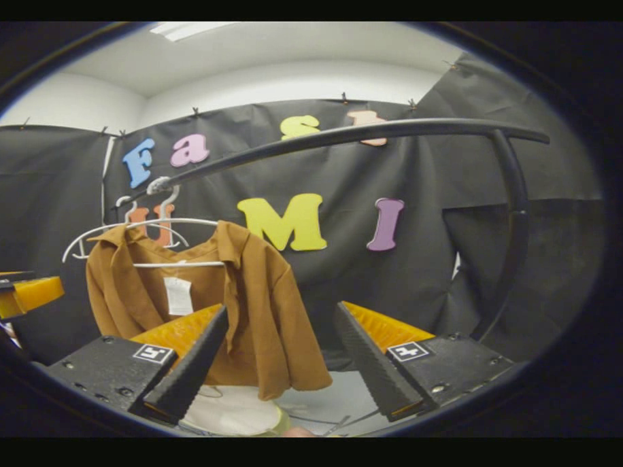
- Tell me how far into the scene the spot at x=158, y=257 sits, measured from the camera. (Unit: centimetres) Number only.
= 35.9
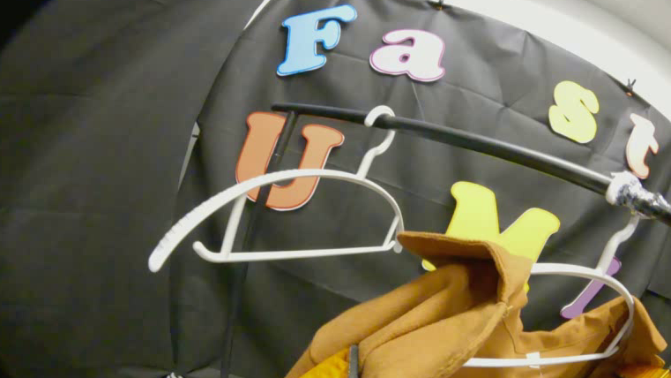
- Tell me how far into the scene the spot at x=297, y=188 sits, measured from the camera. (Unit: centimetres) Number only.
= 75.2
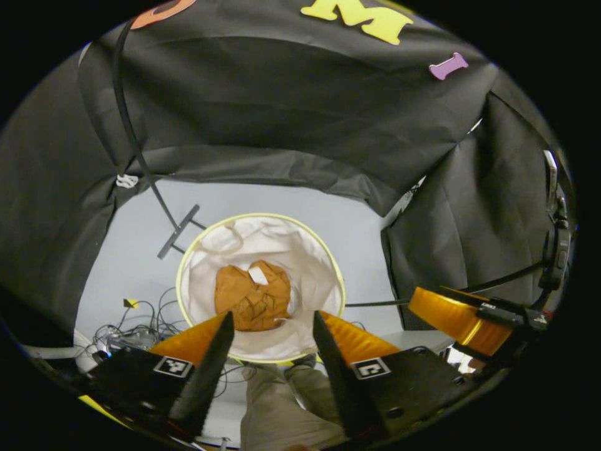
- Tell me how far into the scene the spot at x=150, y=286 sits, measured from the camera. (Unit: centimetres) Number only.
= 62.9
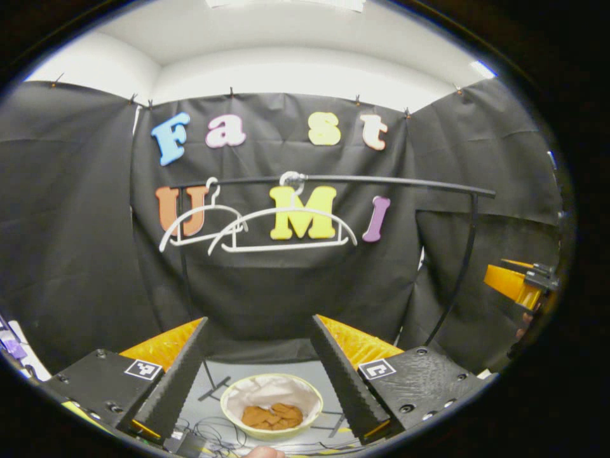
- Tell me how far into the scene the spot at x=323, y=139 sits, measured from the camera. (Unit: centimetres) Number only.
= 93.2
